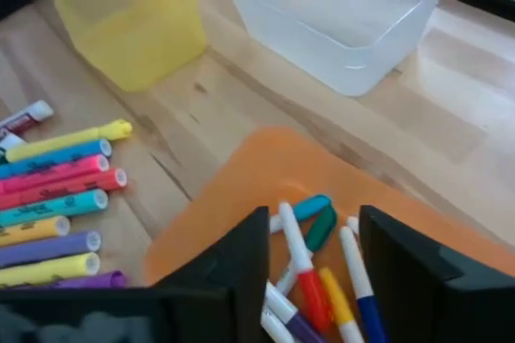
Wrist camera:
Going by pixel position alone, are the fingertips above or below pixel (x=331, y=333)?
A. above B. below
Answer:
A.
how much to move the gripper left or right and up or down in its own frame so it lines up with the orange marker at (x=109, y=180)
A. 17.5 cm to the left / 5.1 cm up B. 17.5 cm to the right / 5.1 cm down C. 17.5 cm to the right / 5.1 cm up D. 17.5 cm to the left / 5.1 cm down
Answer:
D.
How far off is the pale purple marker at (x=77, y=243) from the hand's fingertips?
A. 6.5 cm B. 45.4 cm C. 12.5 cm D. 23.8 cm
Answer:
D.
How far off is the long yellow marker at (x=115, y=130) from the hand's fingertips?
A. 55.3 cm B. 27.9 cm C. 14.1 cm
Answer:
B.
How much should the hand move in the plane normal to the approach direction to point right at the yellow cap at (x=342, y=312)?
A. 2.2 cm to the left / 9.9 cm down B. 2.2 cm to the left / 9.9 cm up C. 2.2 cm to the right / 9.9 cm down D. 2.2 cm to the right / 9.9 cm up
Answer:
C.
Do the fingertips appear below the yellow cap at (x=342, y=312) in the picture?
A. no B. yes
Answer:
A.
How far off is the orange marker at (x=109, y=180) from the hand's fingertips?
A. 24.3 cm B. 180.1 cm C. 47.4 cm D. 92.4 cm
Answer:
A.
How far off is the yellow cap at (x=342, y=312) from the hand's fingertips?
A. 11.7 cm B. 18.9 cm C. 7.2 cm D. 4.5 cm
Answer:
A.
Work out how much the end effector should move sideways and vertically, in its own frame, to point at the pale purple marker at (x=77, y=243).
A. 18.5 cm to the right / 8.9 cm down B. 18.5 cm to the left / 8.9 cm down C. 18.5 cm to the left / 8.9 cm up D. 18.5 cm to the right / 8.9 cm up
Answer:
B.
